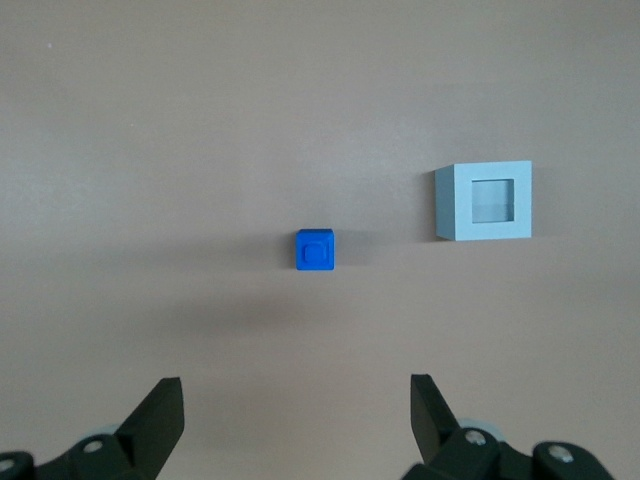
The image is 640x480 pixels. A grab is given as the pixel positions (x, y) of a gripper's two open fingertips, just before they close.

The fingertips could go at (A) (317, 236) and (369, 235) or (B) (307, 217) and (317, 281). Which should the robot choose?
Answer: B

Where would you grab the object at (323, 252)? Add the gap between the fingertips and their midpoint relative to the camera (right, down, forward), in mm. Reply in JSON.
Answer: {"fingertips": [[290, 249], [342, 249]], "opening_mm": 66, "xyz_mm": [-10, 11, 491]}

